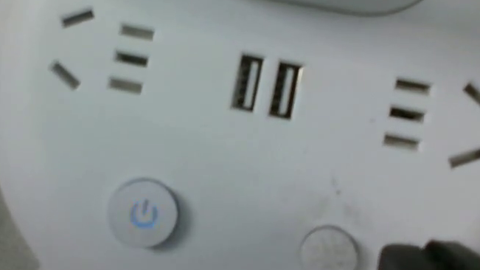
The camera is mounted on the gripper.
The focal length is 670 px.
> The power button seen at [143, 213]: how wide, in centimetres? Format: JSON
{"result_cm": 1.6}
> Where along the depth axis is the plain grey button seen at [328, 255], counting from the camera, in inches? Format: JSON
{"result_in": 5.8}
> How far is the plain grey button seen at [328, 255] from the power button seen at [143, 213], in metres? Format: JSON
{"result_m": 0.042}
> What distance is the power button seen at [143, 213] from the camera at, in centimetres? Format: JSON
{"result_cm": 14.8}
